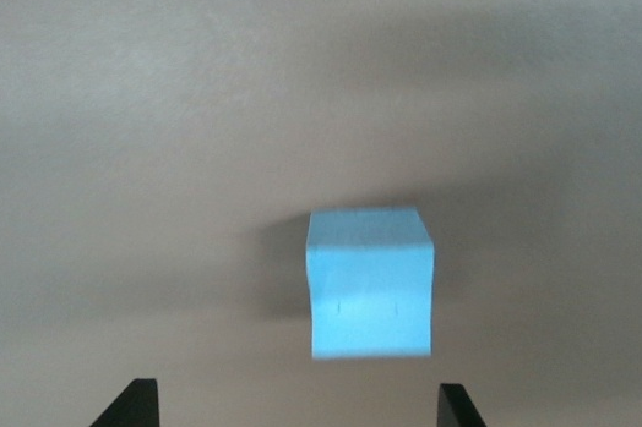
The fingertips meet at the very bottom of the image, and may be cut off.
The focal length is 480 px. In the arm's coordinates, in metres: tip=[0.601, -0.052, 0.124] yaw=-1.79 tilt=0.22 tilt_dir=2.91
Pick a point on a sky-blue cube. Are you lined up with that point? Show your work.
Sky-blue cube: pixel (370, 283)
Going straight down, the gripper lands at: (306, 321)
Error right in the picture ≈ 0.030 m
Error up in the picture ≈ 0.019 m
Picture right, in the arm's axes = (cos(yaw), sin(yaw)) = (cos(-1.79), sin(-1.79)) = (-0.217, -0.976)
Picture up, in the arm's axes = (-sin(yaw), cos(yaw)) = (0.976, -0.217)
Move = error right * picture right + error up * picture up = 0.030 * (-0.217, -0.976) + 0.019 * (0.976, -0.217) = (0.012, -0.033) m
New position = tip + move = (0.601, -0.052) + (0.012, -0.033) = (0.613, -0.085) m
Distance to move = sqrt(0.012^2 + (-0.033)^2) = 0.035 m
Lined up (within 0.02 m)? 0.035 >= 0.02, so no
